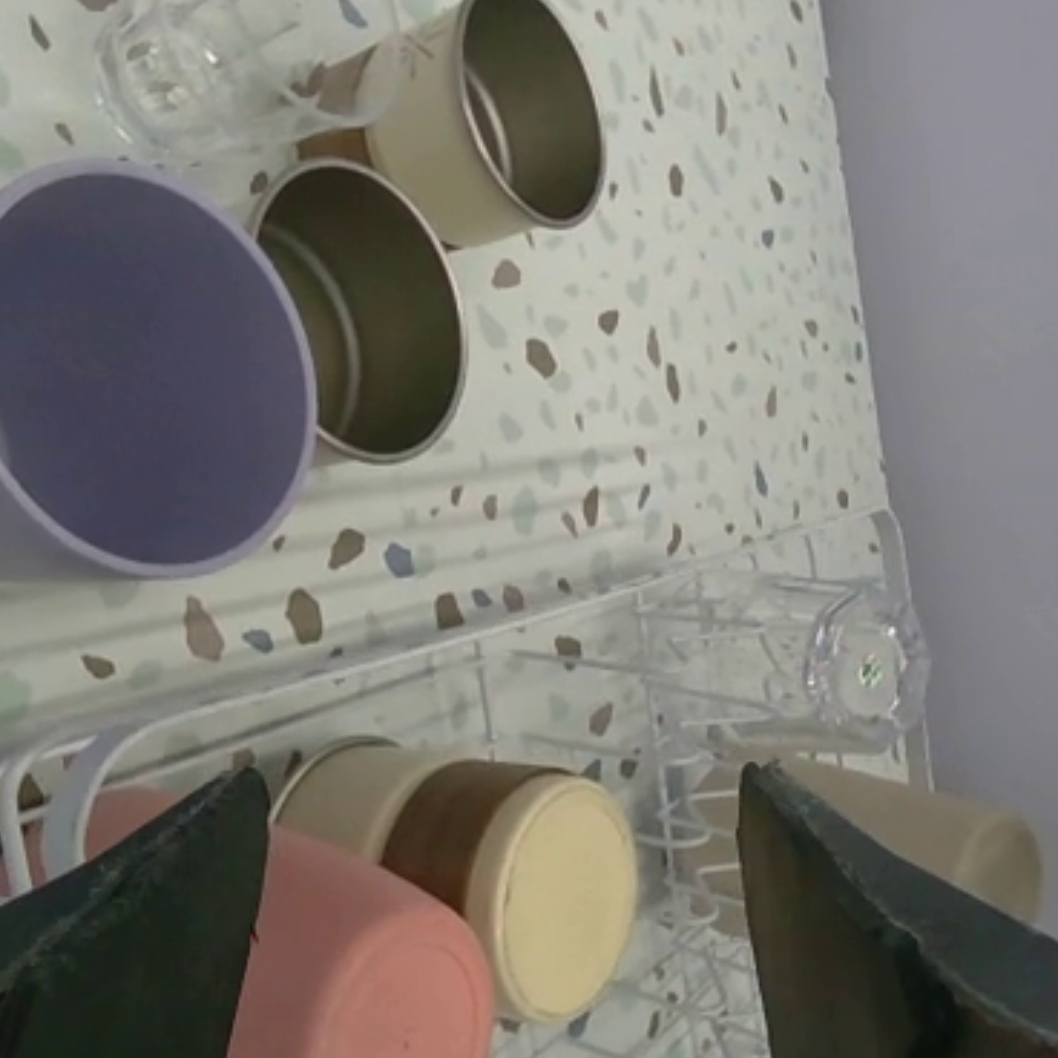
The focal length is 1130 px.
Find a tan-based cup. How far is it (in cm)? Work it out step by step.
Pixel: (470, 148)
Opposite edges: (408, 61), (575, 223)
Apparent span = √((575 - 408)² + (223 - 61)²) = 233 px
Actual span ≈ 7.3 cm
Depth = focal length × actual span / apparent span = 1130 × 7.3 / 233 = 35.4 cm
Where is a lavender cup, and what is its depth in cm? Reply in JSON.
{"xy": [67, 392], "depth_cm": 27.0}
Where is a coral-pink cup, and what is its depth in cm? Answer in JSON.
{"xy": [360, 1039], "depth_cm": 20.5}
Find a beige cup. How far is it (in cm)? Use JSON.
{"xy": [981, 846], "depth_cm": 41.0}
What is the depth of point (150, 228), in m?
0.225
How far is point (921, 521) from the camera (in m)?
0.860
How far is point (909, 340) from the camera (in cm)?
84.3
